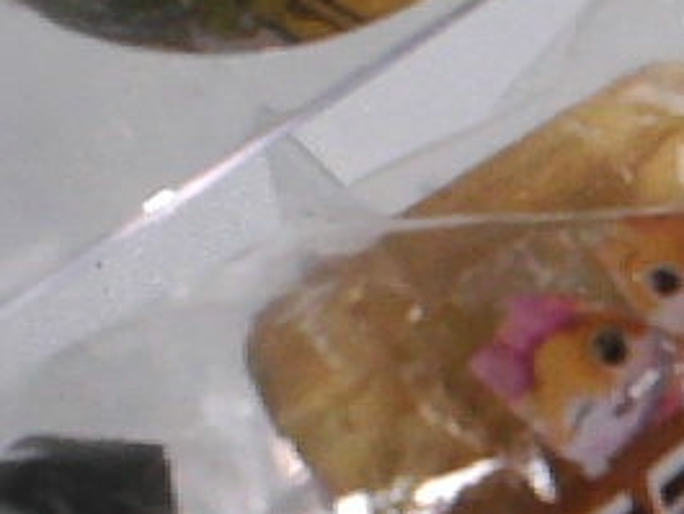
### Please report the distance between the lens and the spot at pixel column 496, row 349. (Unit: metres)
approx. 0.110 m

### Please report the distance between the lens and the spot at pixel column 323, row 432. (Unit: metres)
approx. 0.113 m

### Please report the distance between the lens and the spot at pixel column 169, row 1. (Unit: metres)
approx. 0.115 m

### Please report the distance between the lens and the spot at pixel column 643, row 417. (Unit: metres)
approx. 0.106 m

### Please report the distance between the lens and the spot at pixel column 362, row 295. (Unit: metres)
approx. 0.121 m

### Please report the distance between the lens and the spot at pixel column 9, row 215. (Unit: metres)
approx. 0.359 m

